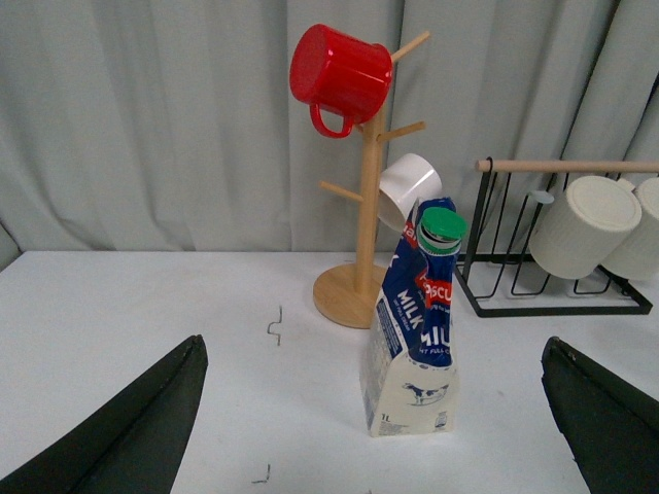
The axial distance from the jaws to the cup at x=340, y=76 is 29.4cm.
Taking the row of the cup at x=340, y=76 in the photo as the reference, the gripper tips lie below it.
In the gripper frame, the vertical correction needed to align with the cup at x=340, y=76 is 2.6cm up.
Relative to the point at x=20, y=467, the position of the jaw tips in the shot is higher.
